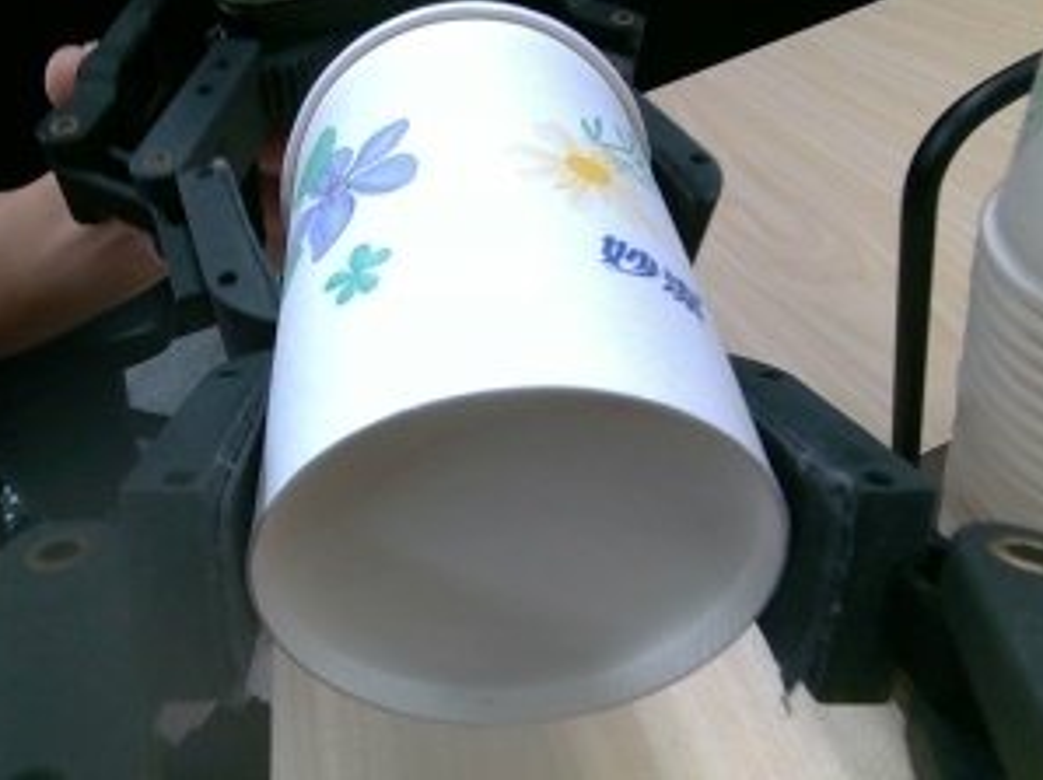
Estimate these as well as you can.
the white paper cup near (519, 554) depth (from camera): 68mm
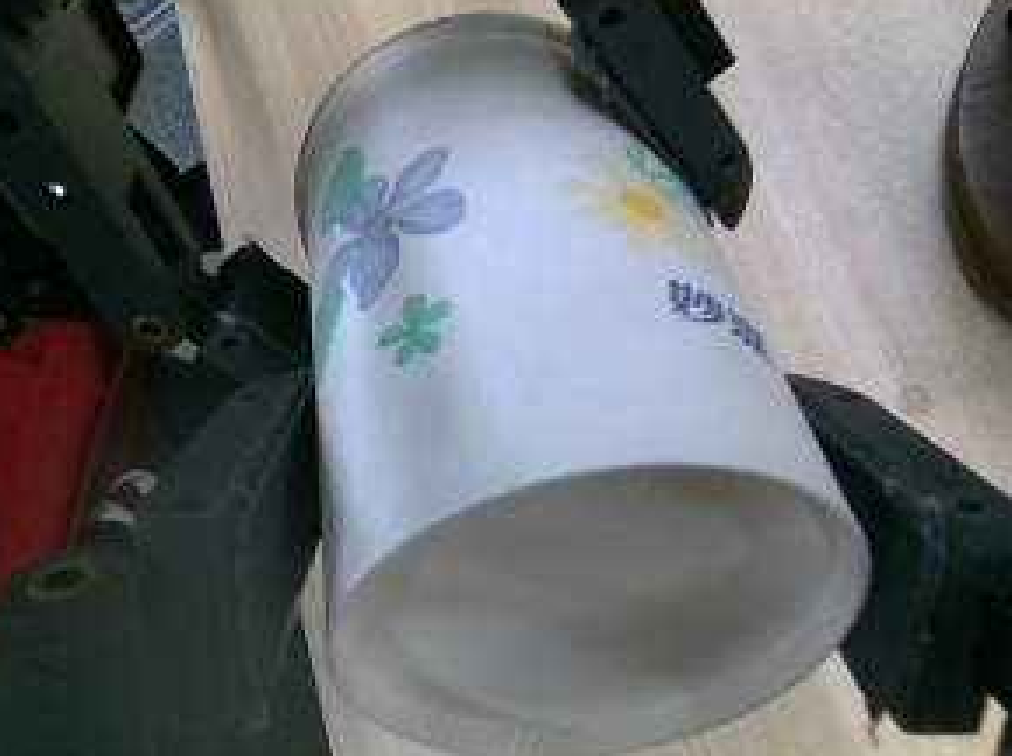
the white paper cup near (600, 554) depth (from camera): 63mm
